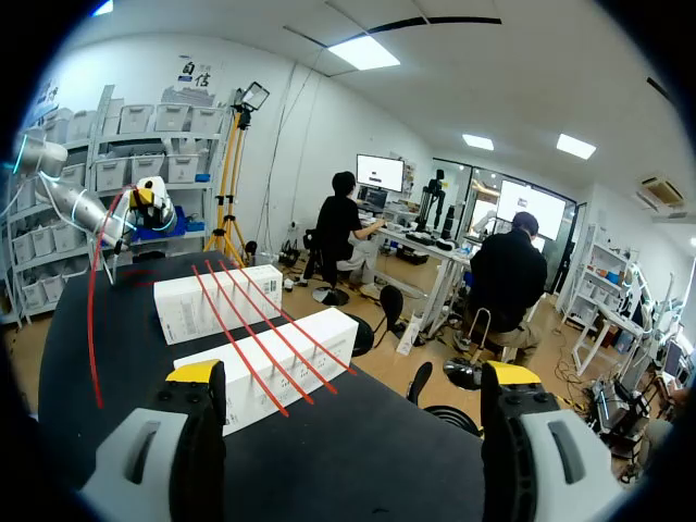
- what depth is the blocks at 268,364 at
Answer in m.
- From where the picture was taken, the blocks at 268,364 is about 0.24 m away.
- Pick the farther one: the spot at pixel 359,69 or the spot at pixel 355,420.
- Ranking the spot at pixel 359,69 and the spot at pixel 355,420 by depth, the farther comes out as the spot at pixel 359,69.
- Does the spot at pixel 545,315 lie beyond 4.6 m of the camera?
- no
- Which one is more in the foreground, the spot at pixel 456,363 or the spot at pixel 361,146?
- For the spot at pixel 456,363 versus the spot at pixel 361,146, closer to the camera is the spot at pixel 456,363.
